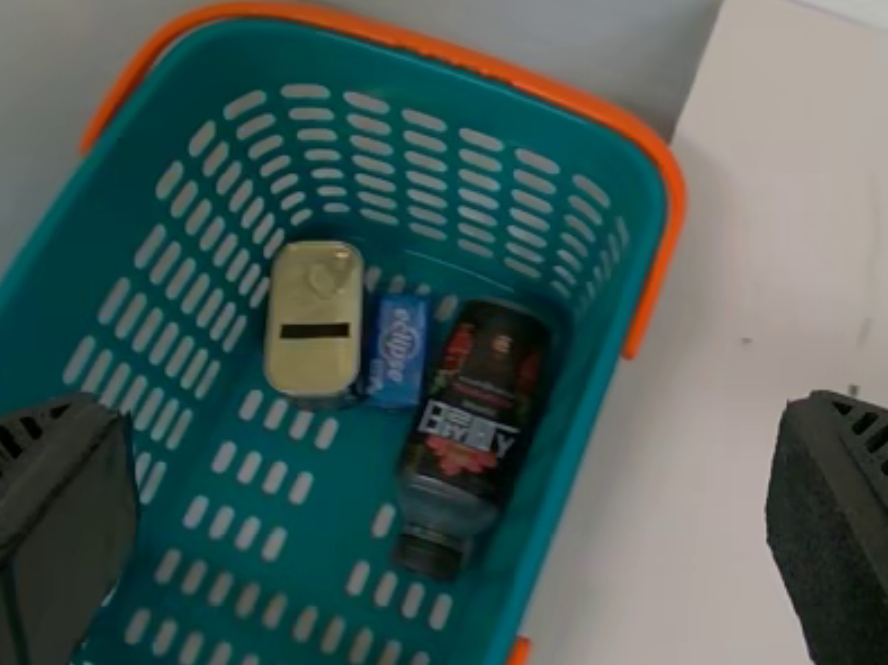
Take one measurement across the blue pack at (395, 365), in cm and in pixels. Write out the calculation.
True size ≈ 7.5 cm
Edge pixels: (389, 406), (406, 295)
Size in pixels = √((406 − 389)² + (406 − 295)²) = 112 px
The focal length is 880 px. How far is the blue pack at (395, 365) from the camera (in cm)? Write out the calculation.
Depth = focal length × true size / size in pixels = 880 × 7.5 / 112 = 58.9 cm
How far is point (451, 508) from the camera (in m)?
0.488
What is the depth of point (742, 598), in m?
0.401
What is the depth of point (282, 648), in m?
0.512
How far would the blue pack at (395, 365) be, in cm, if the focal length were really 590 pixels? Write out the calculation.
Depth = focal length × true size / size in pixels = 590 × 7.5 / 112 = 39.5 cm
